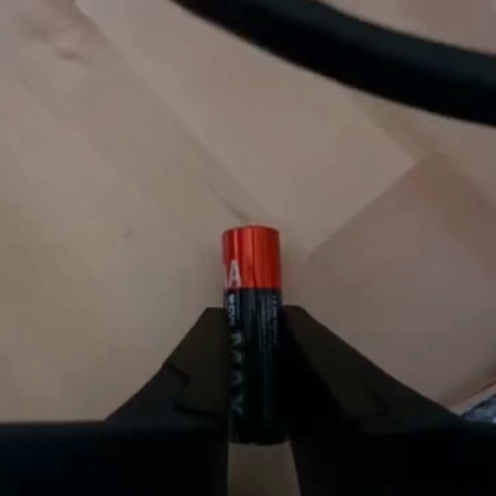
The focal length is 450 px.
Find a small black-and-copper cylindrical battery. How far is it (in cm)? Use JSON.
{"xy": [251, 243], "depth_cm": 9.6}
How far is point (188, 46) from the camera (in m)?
0.13
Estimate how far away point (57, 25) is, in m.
0.13
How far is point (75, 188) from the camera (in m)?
0.12
